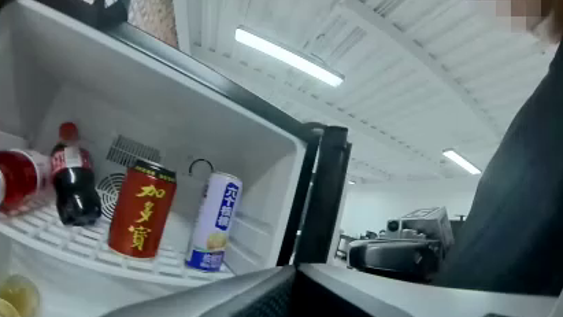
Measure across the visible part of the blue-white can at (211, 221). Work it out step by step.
Actual span ≈ 5.0 cm
Edges: (197, 217), (229, 226)
Span in the image = sqrt((229 - 197)^2 + (226 - 217)^2) = 33 px
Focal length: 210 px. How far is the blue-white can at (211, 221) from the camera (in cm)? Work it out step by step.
Distance from the camera = focal length * actual span / span in the image = 210 * 5.0 / 33 = 31.8 cm
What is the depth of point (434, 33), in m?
1.50
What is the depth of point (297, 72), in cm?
274.8
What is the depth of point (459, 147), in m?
2.91
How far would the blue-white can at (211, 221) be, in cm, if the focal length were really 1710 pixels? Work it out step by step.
Distance from the camera = focal length * actual span / span in the image = 1710 * 5.0 / 33 = 259.1 cm
